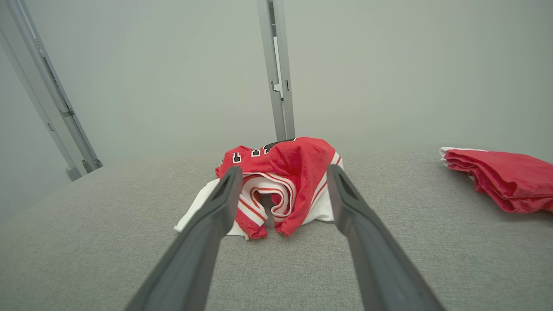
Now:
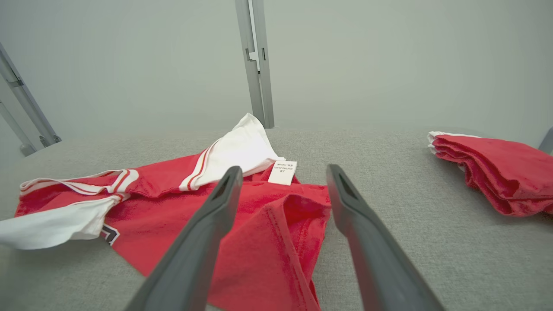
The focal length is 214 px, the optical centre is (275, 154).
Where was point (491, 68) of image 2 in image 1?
[499, 89]
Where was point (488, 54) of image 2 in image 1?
[494, 76]
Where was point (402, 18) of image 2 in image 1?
[410, 50]
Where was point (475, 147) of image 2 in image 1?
[480, 158]
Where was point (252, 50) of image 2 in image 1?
[277, 82]
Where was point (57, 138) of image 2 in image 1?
[98, 161]
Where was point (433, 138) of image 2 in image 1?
[444, 152]
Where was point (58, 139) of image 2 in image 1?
[99, 162]
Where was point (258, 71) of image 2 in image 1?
[281, 98]
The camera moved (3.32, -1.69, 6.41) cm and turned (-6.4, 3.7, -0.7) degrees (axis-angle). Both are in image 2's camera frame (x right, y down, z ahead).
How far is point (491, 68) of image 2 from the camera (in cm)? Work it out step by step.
Match in image 1: (499, 89)
Lens distortion: too large to triangulate
Estimated depth ≈ 59.4 cm
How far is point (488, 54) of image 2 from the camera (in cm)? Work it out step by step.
Match in image 1: (494, 76)
Lens distortion: too large to triangulate
Estimated depth ≈ 57.6 cm
